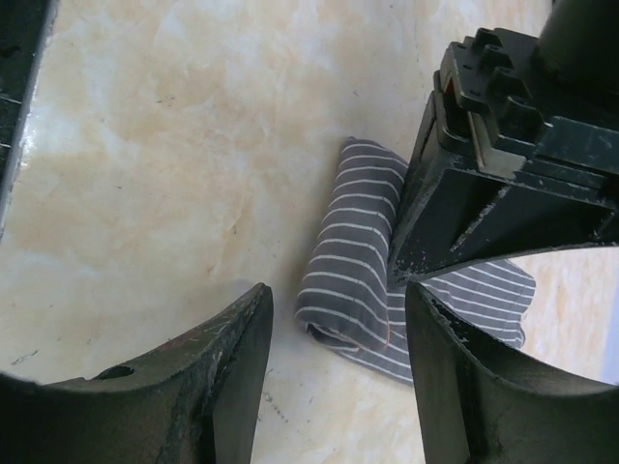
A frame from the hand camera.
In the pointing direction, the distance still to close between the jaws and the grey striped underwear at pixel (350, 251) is 0.5in.
